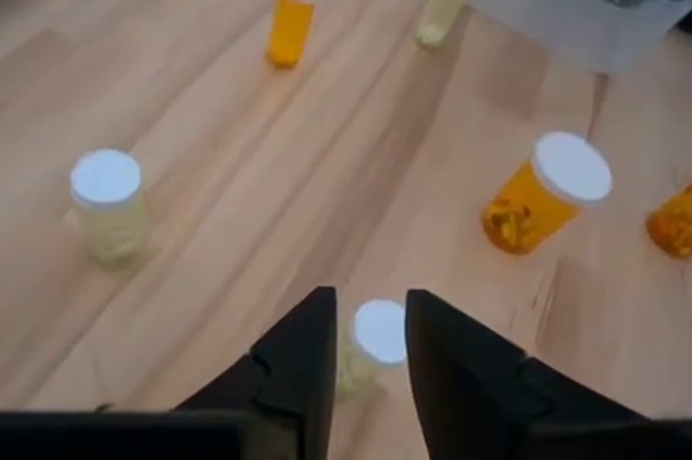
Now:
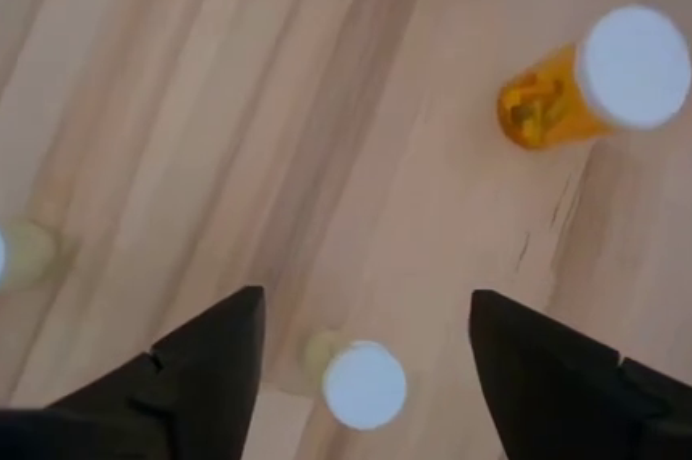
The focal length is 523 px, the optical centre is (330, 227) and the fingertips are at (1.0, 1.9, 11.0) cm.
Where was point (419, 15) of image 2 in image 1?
[423, 156]
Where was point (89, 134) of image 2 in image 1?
[187, 180]
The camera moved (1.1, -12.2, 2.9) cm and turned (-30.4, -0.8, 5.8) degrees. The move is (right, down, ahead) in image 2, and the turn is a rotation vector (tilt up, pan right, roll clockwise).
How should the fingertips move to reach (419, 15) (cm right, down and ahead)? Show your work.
Match in image 1: (423, 156)
Lens distortion: small
Corrected for the turn = (423, 156) rotated by (30.4, 0.8, -5.8) degrees = (430, -197)
Disparity in y = -197 - 15 = -212 px
Pixels from centre = -197 - 227 = -424 px
Depth = (focal length × move down - pixels from centre × move ahead) / disparity = (523 × (-12.2) - (-424) × 2.9) / (-212) = (-6380.6 - (-1229.6)) / (-212) = -5151 / (-212) = 24.3 cm
Right of the camera = (x - centre x) × depth / focal length = (419 - 330) × 24.3 / 523 = 4.1 cm
Down from the camera = (y - centre y) × depth / focal length = (15 - 227) × 24.3 / 523 = -9.9 cm
Offset = (right, down, depth) - fingertips = (4.1, -9.9, 24.3) - (1.0, 1.9, 11.0) = (3.1, -11.8, 13.3) cm
If I closed now, would that point be between the fingertips? no
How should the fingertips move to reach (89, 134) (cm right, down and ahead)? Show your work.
Match in image 1: (187, 180)
Lens distortion: small
Corrected for the turn = (187, 180) rotated by (30.4, 0.8, -5.8) degrees = (144, -125)
Disparity in y = -125 - 134 = -259 px
Pixels from centre = -125 - 227 = -352 px
Depth = (focal length × move down - pixels from centre × move ahead) / disparity = (523 × (-12.2) - (-352) × 2.9) / (-259) = (-6380.6 - (-1020.8)) / (-259) = -5359.8 / (-259) = 20.7 cm
Right of the camera = (x - centre x) × depth / focal length = (89 - 330) × 20.7 / 523 = -9.5 cm
Down from the camera = (y - centre y) × depth / focal length = (134 - 227) × 20.7 / 523 = -3.7 cm
Offset = (right, down, depth) - fingertips = (-9.5, -3.7, 20.7) - (1.0, 1.9, 11.0) = (-10.5, -5.6, 9.7) cm
If I closed now, would that point be between the fingertips? no
